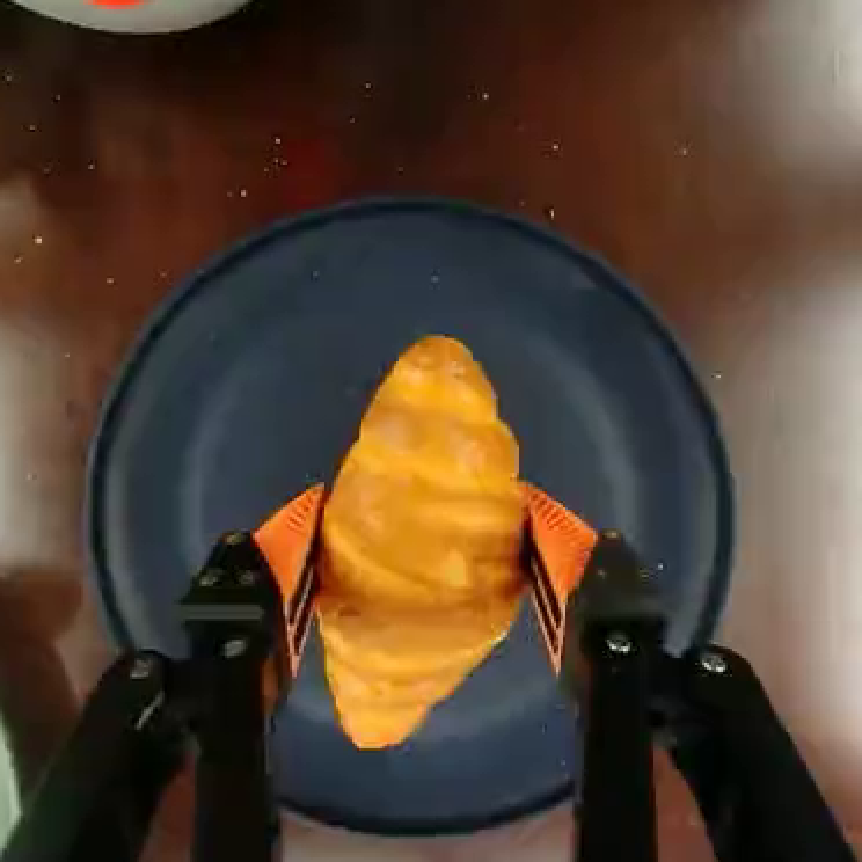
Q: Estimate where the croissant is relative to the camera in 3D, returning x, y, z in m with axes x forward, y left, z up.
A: 0.152, 0.000, -0.028
